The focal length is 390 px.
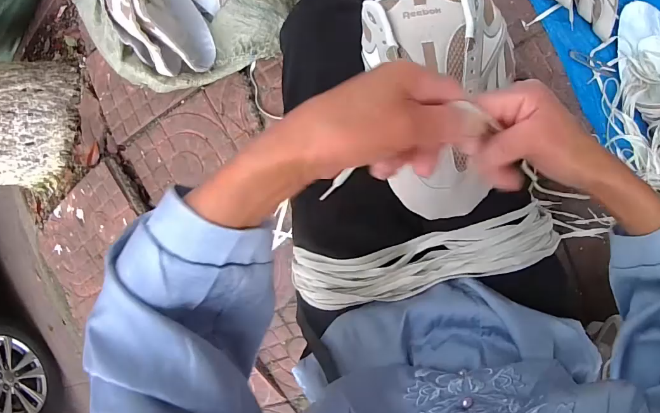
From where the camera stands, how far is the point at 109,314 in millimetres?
229

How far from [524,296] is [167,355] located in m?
0.703

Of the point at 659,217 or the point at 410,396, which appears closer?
the point at 659,217

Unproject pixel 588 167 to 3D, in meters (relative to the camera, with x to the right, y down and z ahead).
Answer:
(0.168, -0.022, 0.212)

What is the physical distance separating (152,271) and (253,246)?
0.068 m

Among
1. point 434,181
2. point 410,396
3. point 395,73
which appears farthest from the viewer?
point 434,181

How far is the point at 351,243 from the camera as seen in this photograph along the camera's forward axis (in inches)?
15.68

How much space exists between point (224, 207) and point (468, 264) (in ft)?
0.797

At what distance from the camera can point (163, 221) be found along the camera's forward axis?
217mm

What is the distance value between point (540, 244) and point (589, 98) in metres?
0.452

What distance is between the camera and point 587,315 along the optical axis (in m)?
0.677

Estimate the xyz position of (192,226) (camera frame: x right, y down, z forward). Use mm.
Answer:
(-79, 12, 213)

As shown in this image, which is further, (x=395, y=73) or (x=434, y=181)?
(x=434, y=181)

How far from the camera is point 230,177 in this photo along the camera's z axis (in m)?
0.204

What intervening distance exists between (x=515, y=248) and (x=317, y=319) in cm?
22.2

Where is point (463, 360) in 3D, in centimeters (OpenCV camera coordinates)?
(12.2, 14.4, 32.6)

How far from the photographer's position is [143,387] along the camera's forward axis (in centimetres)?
21.2

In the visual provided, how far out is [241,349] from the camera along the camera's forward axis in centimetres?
30.6

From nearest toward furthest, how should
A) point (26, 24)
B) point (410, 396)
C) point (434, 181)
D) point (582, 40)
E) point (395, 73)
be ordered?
point (395, 73) < point (410, 396) < point (434, 181) < point (582, 40) < point (26, 24)

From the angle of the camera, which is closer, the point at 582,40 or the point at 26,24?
the point at 582,40

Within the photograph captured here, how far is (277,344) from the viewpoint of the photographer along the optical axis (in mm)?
888

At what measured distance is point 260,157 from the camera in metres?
0.197

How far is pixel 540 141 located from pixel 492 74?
0.143 meters
